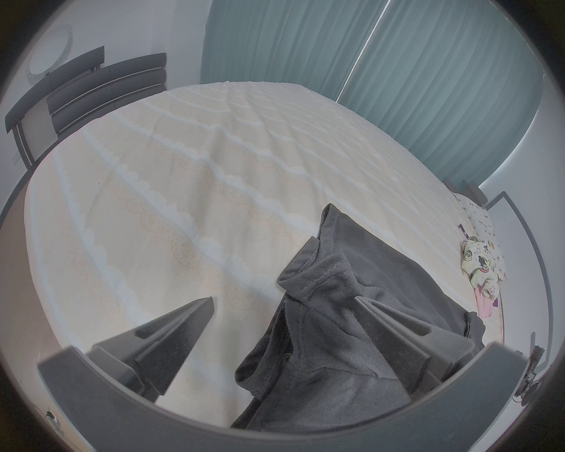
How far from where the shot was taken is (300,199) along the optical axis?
0.181 m

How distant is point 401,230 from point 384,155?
0.370m

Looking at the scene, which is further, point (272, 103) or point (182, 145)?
point (272, 103)

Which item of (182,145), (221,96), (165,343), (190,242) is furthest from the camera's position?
(221,96)

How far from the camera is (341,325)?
97mm

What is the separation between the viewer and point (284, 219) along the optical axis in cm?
15.8

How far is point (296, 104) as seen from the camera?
1.461 ft

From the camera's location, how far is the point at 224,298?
0.102 meters

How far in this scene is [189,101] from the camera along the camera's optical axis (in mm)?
267

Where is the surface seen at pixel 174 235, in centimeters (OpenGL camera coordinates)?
(-9.0, -0.8, -11.3)

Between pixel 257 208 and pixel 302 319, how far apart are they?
110mm

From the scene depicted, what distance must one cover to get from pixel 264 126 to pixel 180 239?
0.256 m

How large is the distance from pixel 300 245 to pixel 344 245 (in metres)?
0.049

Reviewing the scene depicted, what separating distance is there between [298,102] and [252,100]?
233 millimetres

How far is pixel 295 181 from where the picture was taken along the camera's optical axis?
196mm

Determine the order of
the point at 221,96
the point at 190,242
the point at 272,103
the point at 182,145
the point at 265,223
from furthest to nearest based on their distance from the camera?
the point at 272,103
the point at 221,96
the point at 182,145
the point at 265,223
the point at 190,242

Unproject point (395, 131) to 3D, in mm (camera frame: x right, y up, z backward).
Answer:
(1018, 842, -1026)

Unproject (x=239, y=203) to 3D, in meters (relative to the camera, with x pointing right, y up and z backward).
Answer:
(-0.043, 0.023, -0.152)

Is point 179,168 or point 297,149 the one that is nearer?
point 179,168

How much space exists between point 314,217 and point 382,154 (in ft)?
1.587

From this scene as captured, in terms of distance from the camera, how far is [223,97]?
12.60 inches

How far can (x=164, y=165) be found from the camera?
0.488 ft

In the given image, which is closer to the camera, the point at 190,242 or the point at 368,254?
the point at 190,242
